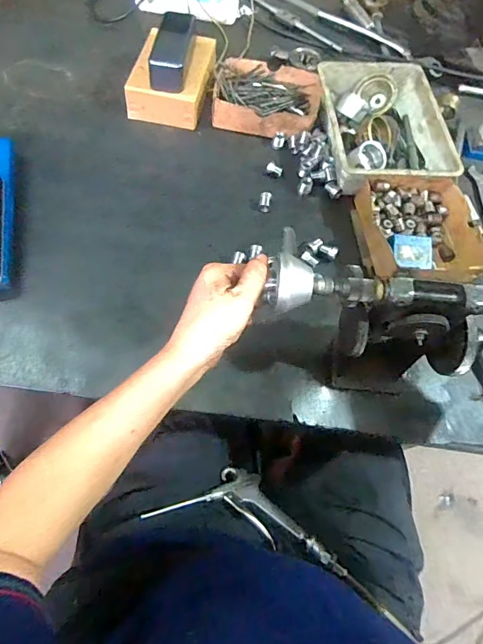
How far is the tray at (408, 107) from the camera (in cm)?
65.0
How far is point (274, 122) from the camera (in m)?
0.664
